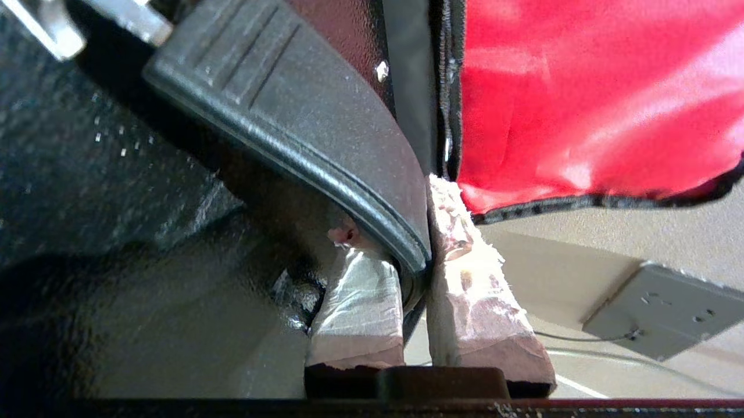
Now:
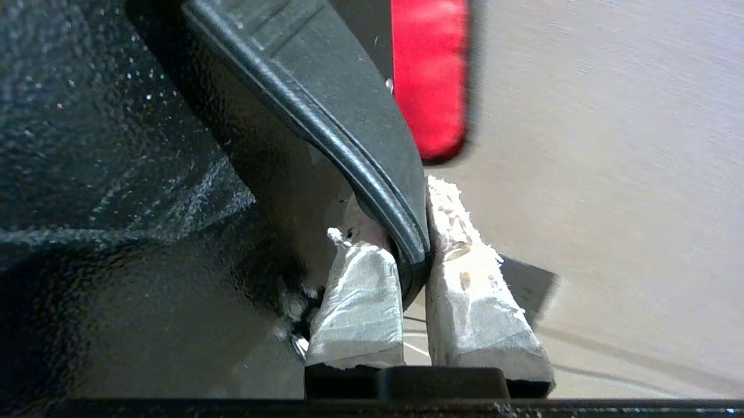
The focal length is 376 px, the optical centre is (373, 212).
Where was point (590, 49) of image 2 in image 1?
out of view
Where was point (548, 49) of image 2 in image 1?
out of view
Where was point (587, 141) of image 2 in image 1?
out of view
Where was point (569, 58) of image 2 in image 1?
out of view
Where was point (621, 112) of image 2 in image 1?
out of view
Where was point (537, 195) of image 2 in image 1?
out of view
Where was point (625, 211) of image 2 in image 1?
out of view
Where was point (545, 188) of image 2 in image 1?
out of view
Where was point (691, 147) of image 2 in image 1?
out of view
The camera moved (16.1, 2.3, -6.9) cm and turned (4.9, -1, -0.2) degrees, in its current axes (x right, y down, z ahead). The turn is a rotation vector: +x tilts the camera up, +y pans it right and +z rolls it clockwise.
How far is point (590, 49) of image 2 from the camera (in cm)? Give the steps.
Same point in image 1: out of view, so can't triangulate
Depth by eye ~ 22.1 cm
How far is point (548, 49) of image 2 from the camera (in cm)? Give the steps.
Same point in image 1: out of view, so can't triangulate
Depth by eye ~ 23.2 cm
